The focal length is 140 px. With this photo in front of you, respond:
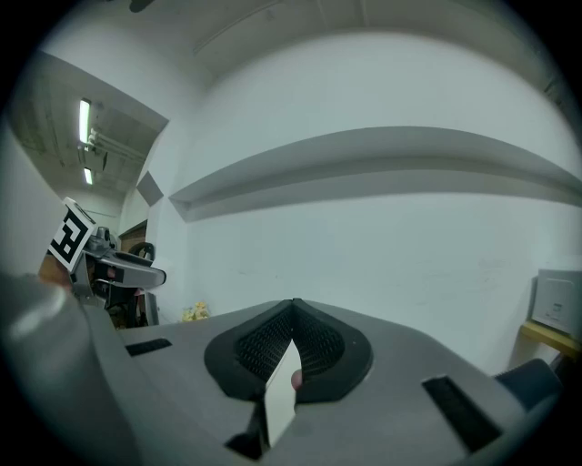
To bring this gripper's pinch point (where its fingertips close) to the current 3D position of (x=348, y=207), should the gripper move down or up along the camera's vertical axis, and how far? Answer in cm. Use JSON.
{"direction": "up", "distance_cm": 13.5}

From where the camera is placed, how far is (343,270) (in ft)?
1.40

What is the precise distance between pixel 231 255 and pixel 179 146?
908 mm

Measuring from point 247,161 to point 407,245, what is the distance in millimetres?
622

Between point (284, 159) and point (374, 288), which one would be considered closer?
point (374, 288)

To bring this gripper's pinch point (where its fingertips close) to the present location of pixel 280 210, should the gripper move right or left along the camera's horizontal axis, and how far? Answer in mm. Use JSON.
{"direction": "left", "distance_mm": 40}

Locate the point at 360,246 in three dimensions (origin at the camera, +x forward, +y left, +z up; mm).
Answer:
(417, -221, -46)

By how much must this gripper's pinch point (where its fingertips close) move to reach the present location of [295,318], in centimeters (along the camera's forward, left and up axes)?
(-0.9, -0.9, -1.5)

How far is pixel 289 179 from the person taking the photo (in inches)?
21.61

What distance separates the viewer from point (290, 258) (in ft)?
1.65

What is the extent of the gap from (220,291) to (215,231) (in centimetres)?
31.7

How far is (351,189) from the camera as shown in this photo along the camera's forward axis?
17.73 inches

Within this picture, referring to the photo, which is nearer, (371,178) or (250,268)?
(371,178)

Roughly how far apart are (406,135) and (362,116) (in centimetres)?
14.5

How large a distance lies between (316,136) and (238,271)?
60.5 centimetres

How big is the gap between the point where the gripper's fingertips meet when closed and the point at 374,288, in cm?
40.4

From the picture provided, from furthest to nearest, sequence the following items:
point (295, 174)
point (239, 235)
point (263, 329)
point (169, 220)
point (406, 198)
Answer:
point (169, 220)
point (239, 235)
point (295, 174)
point (406, 198)
point (263, 329)

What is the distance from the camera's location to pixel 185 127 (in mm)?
751

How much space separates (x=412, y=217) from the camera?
0.36 m

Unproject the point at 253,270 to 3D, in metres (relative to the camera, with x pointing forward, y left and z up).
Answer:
(0.560, 0.165, -0.165)

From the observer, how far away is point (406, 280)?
1.128 ft

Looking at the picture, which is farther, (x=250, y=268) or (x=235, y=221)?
(x=235, y=221)

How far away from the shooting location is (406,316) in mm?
323

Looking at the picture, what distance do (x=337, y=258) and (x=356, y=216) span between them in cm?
15.6

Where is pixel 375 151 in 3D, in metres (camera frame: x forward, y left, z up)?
(0.390, -0.285, 0.276)

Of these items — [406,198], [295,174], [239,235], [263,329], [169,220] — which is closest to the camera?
[263,329]

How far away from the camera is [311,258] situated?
1.555 feet
